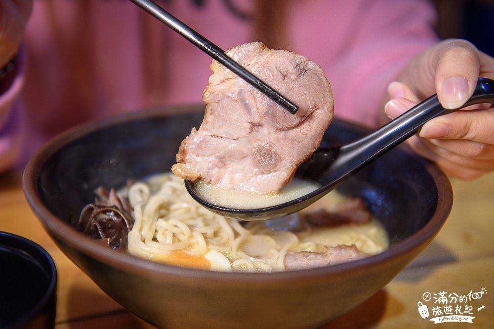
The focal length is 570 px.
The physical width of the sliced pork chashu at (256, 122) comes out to 0.066 metres.
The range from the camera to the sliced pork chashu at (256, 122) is 0.305 metres.
